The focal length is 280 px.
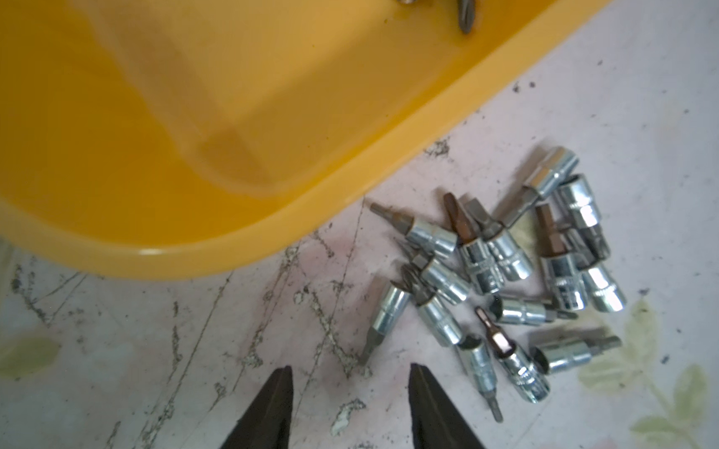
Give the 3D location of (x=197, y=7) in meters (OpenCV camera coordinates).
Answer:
(-0.061, -0.077, 0.104)

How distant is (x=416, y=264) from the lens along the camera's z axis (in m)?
0.108

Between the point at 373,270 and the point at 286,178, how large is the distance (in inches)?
1.91

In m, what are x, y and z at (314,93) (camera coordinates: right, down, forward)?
(-0.017, -0.047, 0.108)

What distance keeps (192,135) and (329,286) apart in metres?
0.076

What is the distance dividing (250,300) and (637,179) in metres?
0.164

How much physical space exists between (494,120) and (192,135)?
118 mm

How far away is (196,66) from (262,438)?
11.7 cm

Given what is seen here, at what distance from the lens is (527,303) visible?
11.1 centimetres

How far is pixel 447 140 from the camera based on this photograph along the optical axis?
0.114m

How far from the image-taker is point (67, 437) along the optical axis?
113 mm

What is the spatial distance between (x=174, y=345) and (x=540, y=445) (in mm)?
158

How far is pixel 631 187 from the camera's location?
118mm

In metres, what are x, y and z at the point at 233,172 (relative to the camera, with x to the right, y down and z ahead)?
(-0.049, -0.019, 0.107)

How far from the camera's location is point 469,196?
116 mm

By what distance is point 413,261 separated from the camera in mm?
108

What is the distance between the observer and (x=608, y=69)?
11.5 cm

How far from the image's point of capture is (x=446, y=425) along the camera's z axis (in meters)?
0.069
